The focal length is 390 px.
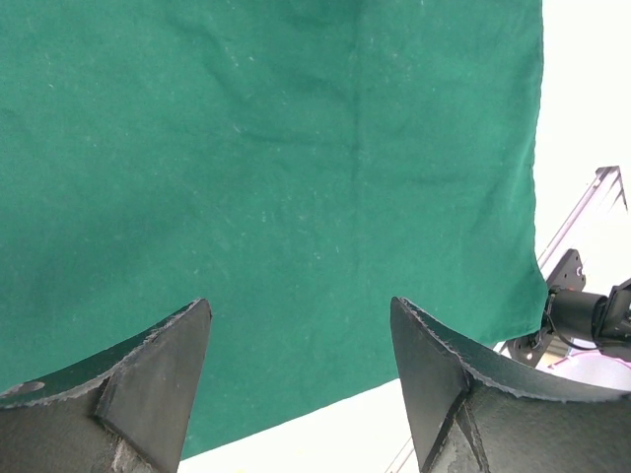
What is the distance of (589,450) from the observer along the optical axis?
0.157ft

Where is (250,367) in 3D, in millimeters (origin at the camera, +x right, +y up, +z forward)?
(-54, -96, 289)

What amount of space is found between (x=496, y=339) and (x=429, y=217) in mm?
196

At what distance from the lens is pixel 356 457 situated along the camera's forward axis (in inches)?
14.05

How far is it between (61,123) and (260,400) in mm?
229

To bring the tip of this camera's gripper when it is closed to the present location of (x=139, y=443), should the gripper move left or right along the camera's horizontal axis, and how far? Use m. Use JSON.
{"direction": "left", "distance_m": 0.034}

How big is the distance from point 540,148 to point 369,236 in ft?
1.045

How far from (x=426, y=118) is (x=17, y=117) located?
0.322m

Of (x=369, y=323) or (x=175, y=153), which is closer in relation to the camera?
(x=175, y=153)

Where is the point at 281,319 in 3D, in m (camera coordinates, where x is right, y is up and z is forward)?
(-0.032, -0.063, 0.301)

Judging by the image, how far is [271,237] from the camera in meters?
0.291

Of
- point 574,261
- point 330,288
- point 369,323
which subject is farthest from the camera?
point 574,261

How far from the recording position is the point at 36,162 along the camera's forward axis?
208mm

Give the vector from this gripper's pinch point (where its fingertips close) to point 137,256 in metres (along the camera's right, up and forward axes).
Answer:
(-0.108, 0.014, 0.092)

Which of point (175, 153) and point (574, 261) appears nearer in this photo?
point (175, 153)

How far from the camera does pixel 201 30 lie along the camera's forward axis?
252 mm

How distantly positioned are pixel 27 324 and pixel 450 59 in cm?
41.6

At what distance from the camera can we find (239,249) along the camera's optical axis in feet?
0.911

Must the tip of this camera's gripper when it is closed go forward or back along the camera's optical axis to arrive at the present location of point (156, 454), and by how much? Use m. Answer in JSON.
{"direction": "back", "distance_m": 0.052}

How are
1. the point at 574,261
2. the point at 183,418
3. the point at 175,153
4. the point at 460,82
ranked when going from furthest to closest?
the point at 574,261 > the point at 460,82 > the point at 175,153 > the point at 183,418

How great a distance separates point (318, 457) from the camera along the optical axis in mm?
333

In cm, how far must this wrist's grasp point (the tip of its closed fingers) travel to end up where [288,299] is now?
15.8

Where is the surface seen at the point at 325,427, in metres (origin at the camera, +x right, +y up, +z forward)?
(0.003, -0.164, 0.334)

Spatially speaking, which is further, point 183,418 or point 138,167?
point 138,167

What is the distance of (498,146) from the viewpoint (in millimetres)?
446

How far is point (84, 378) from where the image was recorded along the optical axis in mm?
76

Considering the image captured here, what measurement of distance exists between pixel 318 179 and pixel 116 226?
0.151 m
